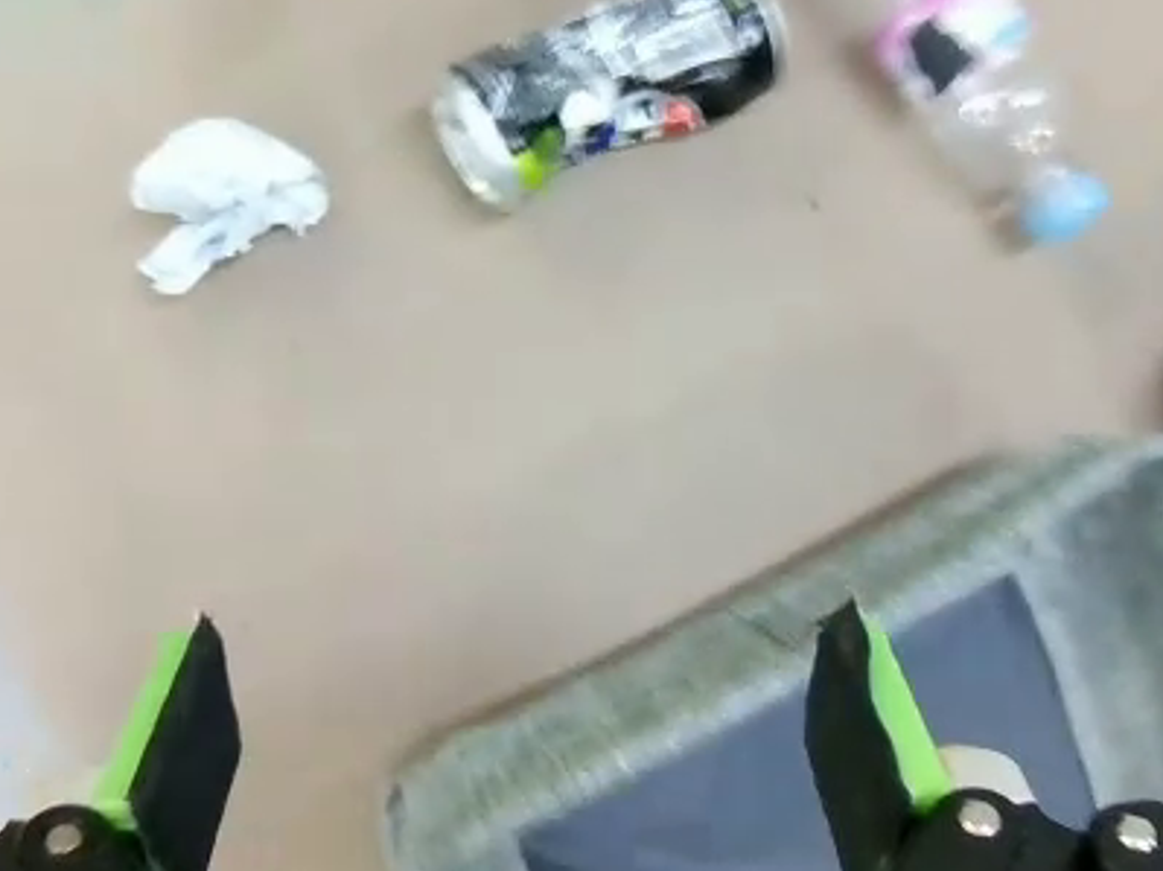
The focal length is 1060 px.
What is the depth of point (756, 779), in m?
0.326
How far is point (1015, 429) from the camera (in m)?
0.360
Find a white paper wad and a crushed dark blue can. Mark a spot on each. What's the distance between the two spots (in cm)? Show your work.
White paper wad: pixel (222, 196), depth: about 33.8 cm
Crushed dark blue can: pixel (610, 88), depth: about 33.5 cm
Difference across the image: about 13.1 cm
Depth difference = 33.8 - 33.5 = 0.3 cm
Straight-line distance = sqrt(difference across the image^2 + depth difference^2) = sqrt(13.1^2 + 0.3^2) = 13.1 cm
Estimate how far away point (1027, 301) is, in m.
0.370
